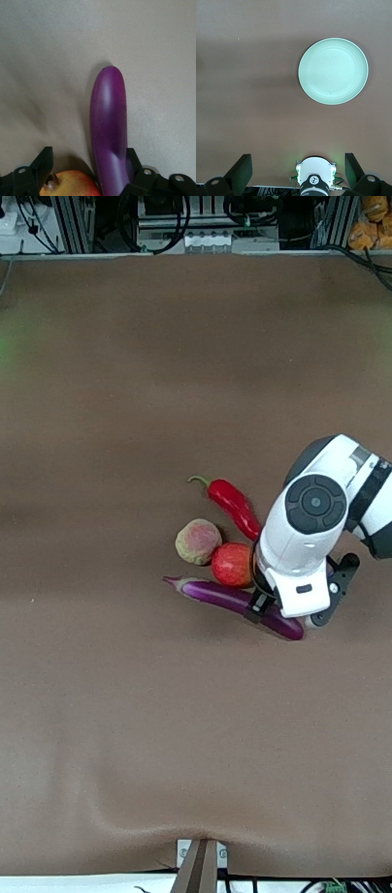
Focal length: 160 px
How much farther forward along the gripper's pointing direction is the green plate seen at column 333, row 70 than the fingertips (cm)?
38.1cm
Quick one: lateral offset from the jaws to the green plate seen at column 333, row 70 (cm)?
Right by 9.7cm
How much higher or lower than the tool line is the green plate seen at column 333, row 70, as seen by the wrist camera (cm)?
Up by 11.0cm
